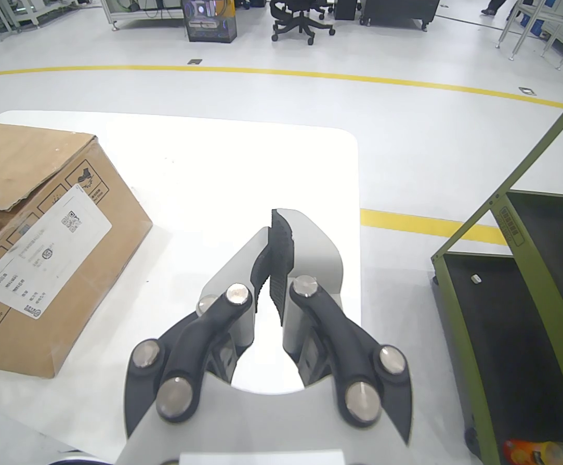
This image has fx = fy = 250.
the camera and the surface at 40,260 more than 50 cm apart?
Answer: nope
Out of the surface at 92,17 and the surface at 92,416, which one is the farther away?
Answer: It's the surface at 92,17.
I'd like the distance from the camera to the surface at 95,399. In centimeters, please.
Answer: Roughly 26.2 cm from the viewpoint.
